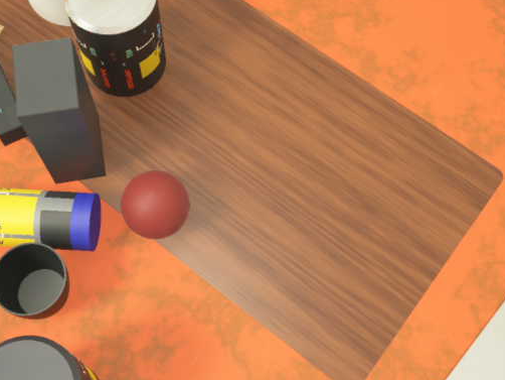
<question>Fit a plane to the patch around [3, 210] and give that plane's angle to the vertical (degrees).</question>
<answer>Approximately 85°.</answer>
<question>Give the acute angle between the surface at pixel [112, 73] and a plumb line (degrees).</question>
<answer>Approximately 0°.</answer>
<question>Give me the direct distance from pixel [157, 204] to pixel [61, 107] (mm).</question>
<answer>Approximately 107 millimetres.</answer>
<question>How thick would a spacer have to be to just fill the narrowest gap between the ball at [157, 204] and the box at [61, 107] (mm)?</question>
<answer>Approximately 31 millimetres.</answer>
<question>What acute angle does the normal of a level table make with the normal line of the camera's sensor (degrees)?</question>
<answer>Approximately 22°.</answer>
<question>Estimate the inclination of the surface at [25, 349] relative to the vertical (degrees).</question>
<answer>Approximately 90°.</answer>
